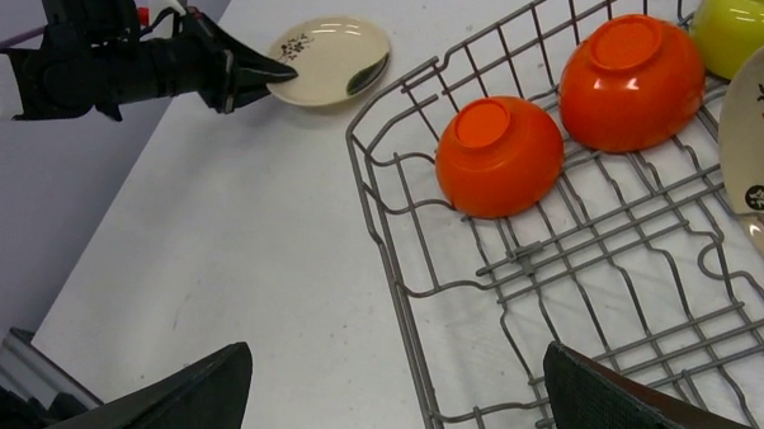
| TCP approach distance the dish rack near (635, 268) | 15.8 centimeters |
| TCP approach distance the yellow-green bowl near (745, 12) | 28.2 centimeters |
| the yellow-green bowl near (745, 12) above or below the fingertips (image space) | above |
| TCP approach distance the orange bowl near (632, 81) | 25.7 centimeters |
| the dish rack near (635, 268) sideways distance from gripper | right 17.5 centimeters |
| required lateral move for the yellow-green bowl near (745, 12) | right |
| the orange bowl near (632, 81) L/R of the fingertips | right |
